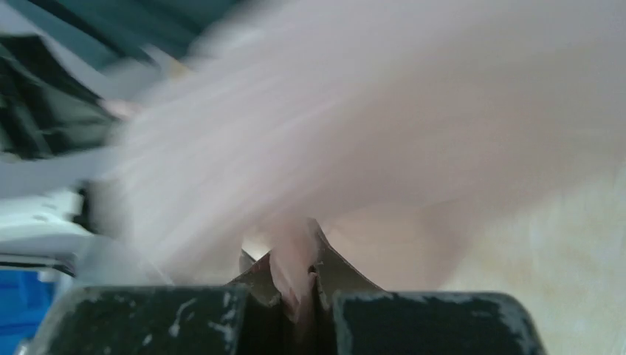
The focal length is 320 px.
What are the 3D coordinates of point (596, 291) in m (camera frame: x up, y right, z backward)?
(-0.088, 0.222, -0.247)

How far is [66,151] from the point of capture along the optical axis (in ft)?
0.93

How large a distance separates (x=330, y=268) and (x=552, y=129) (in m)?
0.31

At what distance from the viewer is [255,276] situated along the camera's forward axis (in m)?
0.08

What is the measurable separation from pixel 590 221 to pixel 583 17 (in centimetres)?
19.7

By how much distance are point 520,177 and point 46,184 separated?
82.6cm

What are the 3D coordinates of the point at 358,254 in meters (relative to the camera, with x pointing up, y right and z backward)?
(-0.060, 0.036, -0.255)

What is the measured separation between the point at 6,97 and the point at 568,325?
48.2cm

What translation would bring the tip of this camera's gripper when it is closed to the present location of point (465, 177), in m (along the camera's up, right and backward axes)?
(0.022, 0.158, -0.173)

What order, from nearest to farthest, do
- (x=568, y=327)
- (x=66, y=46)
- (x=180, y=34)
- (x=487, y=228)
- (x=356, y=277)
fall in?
(x=356, y=277)
(x=568, y=327)
(x=487, y=228)
(x=66, y=46)
(x=180, y=34)

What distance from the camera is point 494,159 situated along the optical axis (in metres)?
0.31

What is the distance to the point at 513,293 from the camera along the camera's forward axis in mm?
277

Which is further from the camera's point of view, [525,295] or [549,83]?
[549,83]

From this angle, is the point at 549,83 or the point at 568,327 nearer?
the point at 568,327

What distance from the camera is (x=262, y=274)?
3.28 inches

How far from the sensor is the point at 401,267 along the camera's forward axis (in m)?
0.32

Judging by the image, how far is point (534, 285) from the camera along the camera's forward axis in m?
0.27

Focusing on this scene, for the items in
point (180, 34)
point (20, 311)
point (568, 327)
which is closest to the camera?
point (568, 327)

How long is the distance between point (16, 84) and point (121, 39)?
0.24 meters

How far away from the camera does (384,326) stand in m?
0.03

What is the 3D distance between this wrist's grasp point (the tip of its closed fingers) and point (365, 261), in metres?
0.13

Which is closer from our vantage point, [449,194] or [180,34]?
[449,194]

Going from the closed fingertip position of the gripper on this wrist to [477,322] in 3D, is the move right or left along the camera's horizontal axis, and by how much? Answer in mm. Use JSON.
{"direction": "right", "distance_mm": 20}

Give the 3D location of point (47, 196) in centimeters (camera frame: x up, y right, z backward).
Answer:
(-2.5, -39.1, -46.4)

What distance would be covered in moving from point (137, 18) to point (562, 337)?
609mm

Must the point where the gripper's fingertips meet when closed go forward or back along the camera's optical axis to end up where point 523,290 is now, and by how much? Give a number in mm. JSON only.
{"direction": "forward", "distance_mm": 124}

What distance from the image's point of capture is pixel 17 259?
2.244ft
